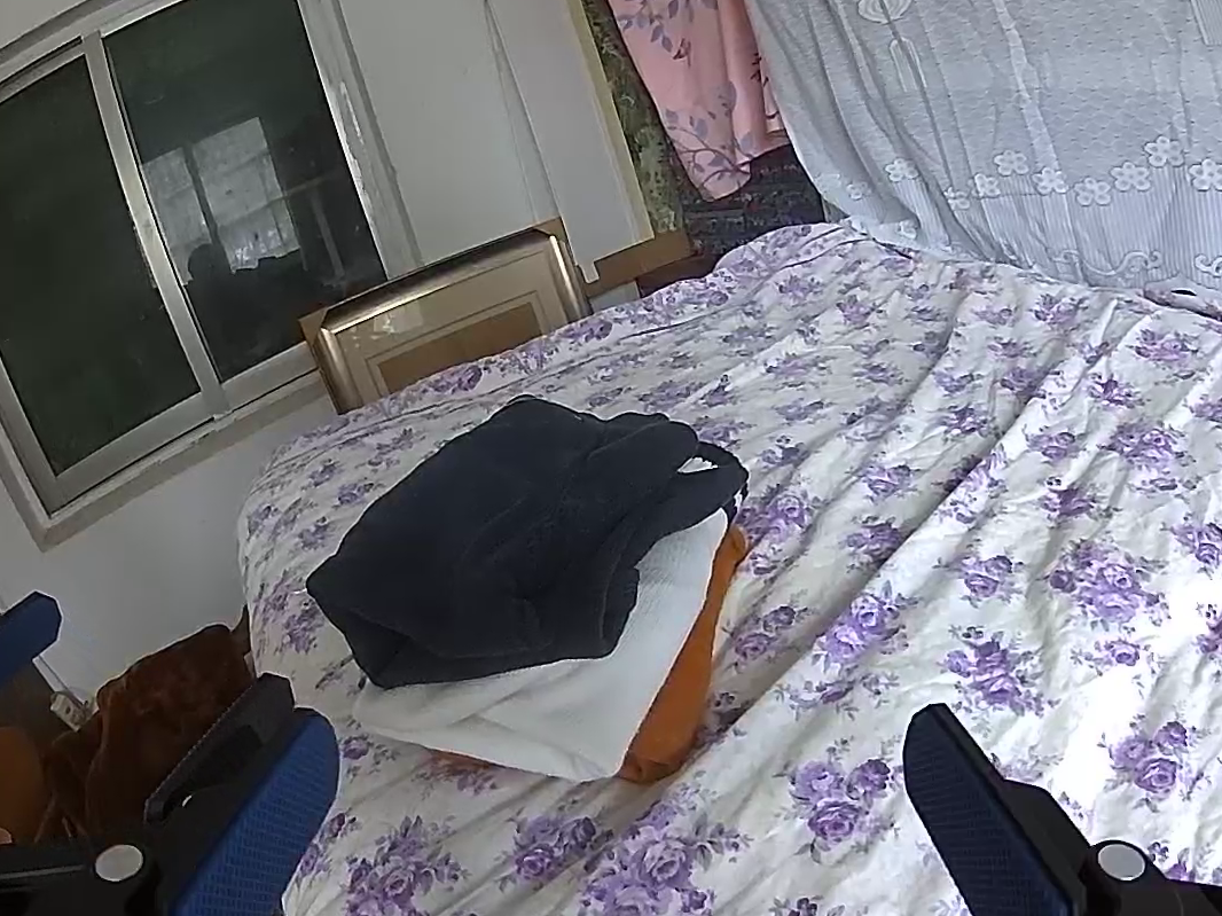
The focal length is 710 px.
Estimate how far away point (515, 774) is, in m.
0.366
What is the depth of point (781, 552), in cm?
47.8
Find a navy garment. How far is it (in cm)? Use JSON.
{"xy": [501, 555], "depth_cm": 31.7}
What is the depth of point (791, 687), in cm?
34.8
